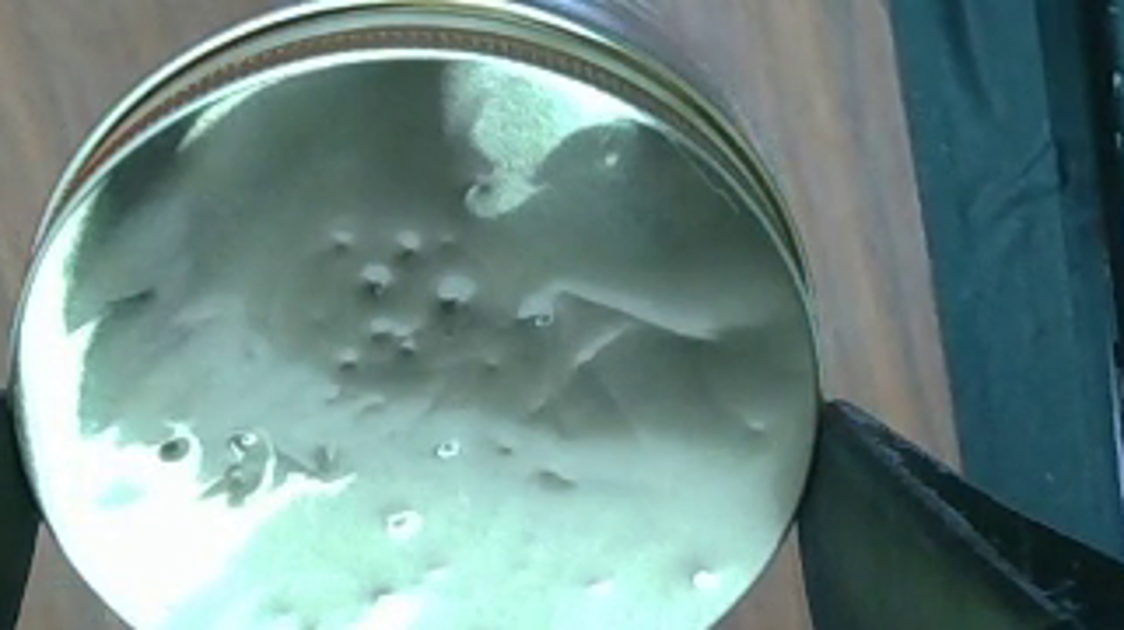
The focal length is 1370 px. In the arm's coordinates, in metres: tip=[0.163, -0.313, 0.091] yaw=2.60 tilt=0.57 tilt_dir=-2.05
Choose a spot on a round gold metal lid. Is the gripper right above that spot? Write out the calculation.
Round gold metal lid: at (418, 365)
Going straight down, the gripper lands at: (416, 425)
Gap right in the image ≈ 0.002 m
Gap up in the image ≈ 0.015 m
Image right, in the arm's axes = (cos(yaw), sin(yaw)) = (cos(2.60), sin(2.60)) = (-0.857, 0.516)
Image up, in the arm's axes = (-sin(yaw), cos(yaw)) = (-0.516, -0.857)
Move = gap right · image right + gap up · image up = 0.002 · (-0.857, 0.516) + 0.015 · (-0.516, -0.857) = (-0.009, -0.012) m
Target = tip + move = (0.163, -0.313) + (-0.009, -0.012) = (0.154, -0.325) m
Distance to move = √((-0.009)² + (-0.012)²) = 0.015 m
Lined up (within 0.02 m)? 0.015 < 0.02, so yes
